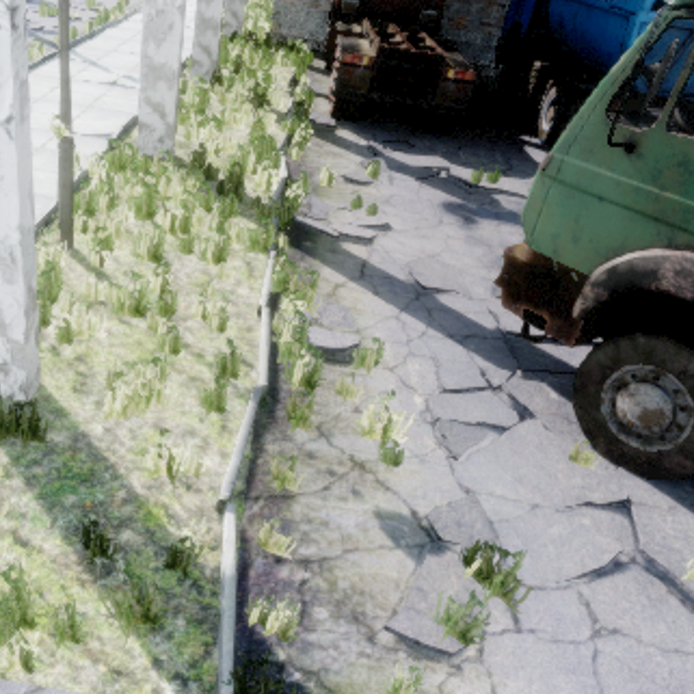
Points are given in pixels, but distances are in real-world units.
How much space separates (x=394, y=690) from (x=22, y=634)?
2171 mm

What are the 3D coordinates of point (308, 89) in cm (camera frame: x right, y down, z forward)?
(-102, -596, 1642)

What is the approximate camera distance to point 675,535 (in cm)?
578

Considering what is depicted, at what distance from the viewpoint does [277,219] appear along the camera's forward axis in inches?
378

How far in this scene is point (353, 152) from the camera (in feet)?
45.0

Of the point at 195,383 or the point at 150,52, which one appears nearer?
the point at 195,383

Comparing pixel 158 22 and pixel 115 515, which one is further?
pixel 158 22

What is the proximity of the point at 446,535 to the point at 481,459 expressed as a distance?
112 cm

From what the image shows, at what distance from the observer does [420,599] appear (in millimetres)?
4598

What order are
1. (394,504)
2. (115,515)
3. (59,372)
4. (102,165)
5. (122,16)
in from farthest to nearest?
(122,16) → (102,165) → (59,372) → (394,504) → (115,515)

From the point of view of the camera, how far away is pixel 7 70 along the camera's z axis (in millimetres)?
4140

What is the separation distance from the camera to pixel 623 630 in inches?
193

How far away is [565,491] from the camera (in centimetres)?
600

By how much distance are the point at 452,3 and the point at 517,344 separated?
18668 millimetres

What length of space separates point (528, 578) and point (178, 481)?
260 cm

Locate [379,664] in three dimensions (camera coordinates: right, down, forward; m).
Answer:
(0.17, 1.91, 4.17)

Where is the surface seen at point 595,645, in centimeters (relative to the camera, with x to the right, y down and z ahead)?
(155, 193, 473)

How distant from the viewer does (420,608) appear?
14.9 ft

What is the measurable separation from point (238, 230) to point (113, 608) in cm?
580

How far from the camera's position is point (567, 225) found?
20.6 ft

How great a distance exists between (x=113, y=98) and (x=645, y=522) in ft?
42.1

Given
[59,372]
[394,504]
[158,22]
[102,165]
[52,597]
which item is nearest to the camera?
[52,597]

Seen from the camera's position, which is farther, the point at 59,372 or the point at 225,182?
the point at 225,182
